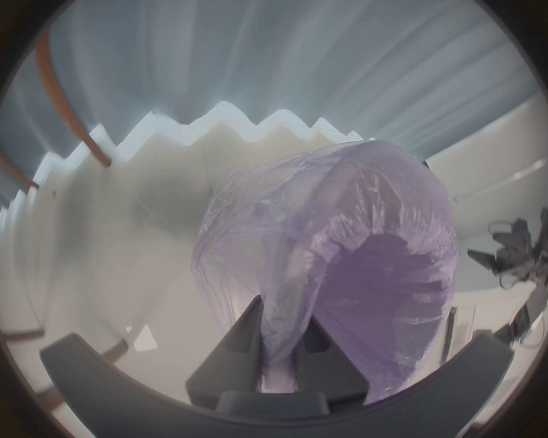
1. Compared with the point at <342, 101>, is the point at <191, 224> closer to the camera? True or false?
True.
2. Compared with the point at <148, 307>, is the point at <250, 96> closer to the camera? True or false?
False.
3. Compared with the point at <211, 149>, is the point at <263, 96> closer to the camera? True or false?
True.
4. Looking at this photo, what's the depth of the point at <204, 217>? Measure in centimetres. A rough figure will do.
31 cm.
